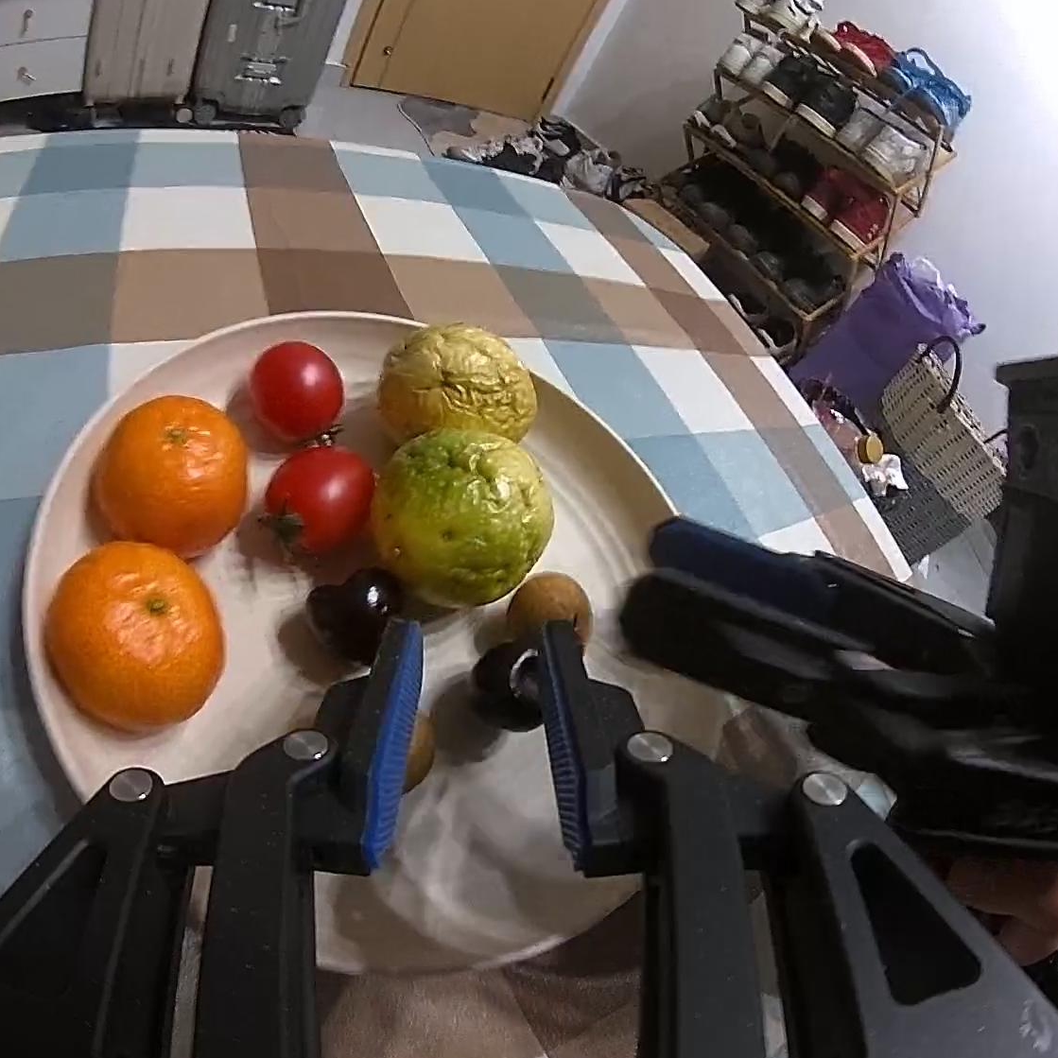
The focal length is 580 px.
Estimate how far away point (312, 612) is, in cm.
13.5
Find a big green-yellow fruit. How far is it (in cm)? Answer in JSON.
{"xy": [462, 517], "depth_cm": 13.6}
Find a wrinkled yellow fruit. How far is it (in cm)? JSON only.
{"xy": [458, 383], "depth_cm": 16.9}
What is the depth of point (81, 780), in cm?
8.4
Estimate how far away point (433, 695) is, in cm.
15.3
